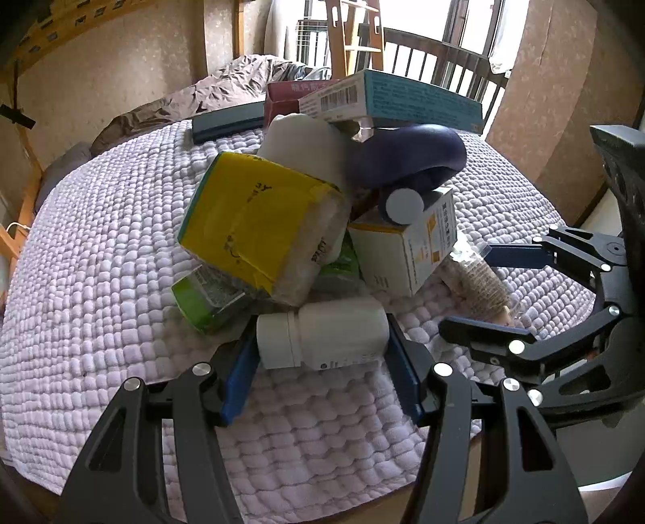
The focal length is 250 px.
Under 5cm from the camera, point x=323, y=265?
no
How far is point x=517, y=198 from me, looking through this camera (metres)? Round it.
0.22m
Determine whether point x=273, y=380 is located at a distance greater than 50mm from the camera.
yes
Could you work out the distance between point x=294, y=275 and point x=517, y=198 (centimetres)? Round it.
29cm
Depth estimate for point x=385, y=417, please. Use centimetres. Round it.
10cm
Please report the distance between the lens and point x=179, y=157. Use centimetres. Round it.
21cm
